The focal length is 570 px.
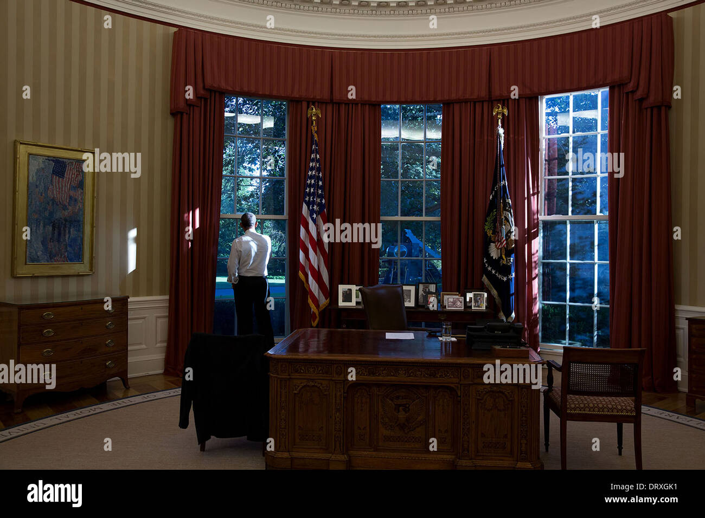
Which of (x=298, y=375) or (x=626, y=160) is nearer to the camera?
(x=298, y=375)

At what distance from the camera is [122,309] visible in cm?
534

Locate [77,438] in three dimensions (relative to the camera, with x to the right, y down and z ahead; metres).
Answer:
(-1.96, 1.28, 4.05)

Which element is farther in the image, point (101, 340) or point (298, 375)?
point (101, 340)

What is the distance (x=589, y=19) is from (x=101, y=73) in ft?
16.8

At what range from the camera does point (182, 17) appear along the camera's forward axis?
6.18 metres

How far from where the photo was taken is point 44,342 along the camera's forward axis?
4742mm

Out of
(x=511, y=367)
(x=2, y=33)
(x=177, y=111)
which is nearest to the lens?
(x=511, y=367)

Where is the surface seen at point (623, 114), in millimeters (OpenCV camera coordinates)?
(2790, -1491, 5828)

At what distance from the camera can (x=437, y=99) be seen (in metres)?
6.61

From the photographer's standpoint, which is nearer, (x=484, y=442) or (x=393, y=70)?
(x=484, y=442)

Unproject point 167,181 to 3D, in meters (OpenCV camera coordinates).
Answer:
(-2.02, -0.85, 6.21)

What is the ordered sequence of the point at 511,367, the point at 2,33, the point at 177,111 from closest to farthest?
the point at 511,367 < the point at 2,33 < the point at 177,111

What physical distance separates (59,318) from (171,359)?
1.47 metres

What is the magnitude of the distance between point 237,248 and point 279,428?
8.95 feet

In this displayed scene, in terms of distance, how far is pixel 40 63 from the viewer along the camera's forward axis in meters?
5.25

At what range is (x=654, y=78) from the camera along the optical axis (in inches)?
219

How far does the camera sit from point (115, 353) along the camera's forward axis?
17.4 feet

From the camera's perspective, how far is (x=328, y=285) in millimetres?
6430

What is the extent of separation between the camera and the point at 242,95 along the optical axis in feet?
21.1

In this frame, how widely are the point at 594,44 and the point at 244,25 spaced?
3836mm

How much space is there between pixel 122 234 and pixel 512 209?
422 centimetres
